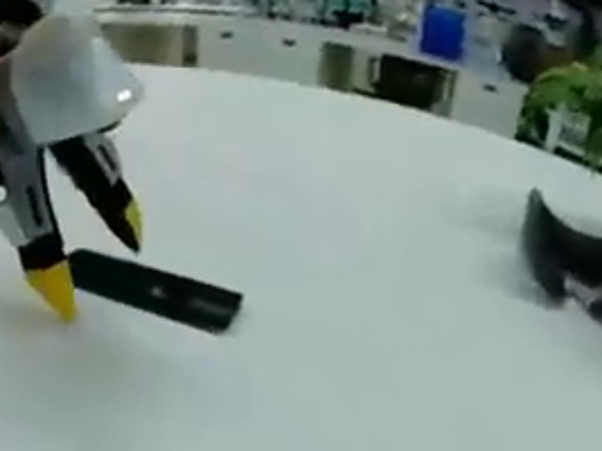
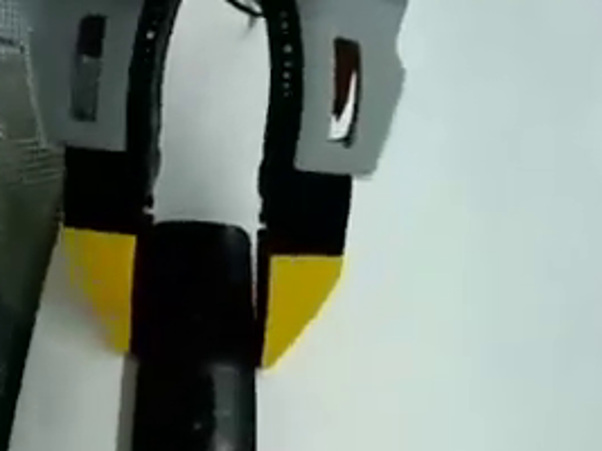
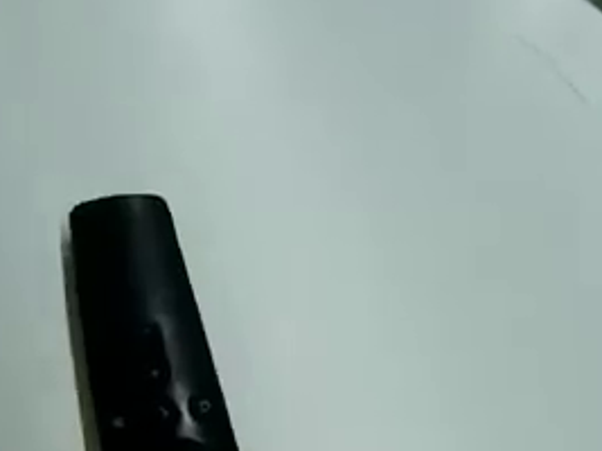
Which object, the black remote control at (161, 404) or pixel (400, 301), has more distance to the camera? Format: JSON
{"value": "pixel (400, 301)"}
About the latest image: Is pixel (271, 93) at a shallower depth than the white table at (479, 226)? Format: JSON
{"value": false}
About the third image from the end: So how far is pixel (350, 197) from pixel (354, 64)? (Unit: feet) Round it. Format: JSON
{"value_ft": 9}
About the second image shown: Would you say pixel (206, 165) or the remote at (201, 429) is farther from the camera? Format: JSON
{"value": "pixel (206, 165)"}
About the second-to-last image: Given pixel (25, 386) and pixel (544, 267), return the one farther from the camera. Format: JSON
{"value": "pixel (544, 267)"}
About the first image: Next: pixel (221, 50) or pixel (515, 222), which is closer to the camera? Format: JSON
{"value": "pixel (515, 222)"}
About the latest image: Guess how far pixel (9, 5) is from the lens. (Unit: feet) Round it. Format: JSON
{"value_ft": 1}
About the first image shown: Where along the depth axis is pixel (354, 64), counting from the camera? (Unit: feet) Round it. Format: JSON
{"value_ft": 10}
